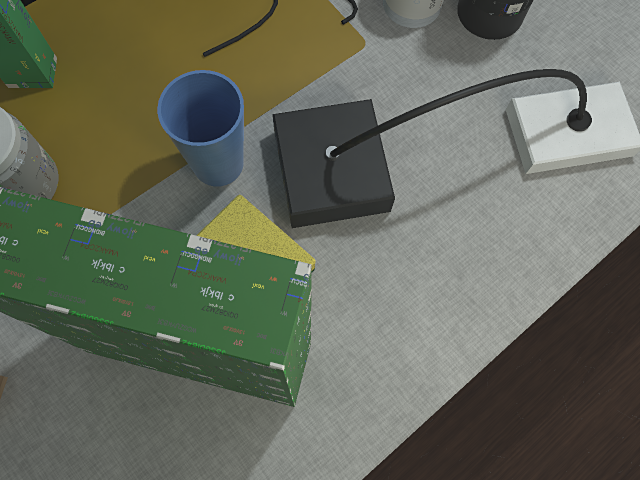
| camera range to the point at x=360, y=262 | 62.9 centimetres |
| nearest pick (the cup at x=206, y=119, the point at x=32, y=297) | The point at x=32, y=297 |
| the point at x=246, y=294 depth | 34.2 centimetres |
